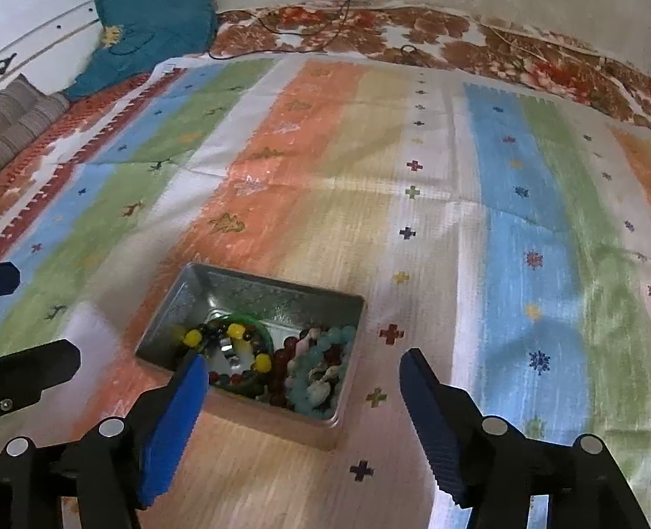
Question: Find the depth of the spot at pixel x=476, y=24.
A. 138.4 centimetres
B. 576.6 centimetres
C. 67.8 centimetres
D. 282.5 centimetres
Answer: C

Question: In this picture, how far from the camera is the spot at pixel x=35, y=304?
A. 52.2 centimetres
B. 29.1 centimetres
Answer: B

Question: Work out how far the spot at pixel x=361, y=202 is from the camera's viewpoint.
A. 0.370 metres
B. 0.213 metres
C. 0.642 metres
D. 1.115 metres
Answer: A

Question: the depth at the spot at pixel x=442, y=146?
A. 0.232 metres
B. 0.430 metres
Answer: B

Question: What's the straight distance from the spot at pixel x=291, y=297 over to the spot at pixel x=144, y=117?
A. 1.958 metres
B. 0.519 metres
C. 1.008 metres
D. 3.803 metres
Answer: B

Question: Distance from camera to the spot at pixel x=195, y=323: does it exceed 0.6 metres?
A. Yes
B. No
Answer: B

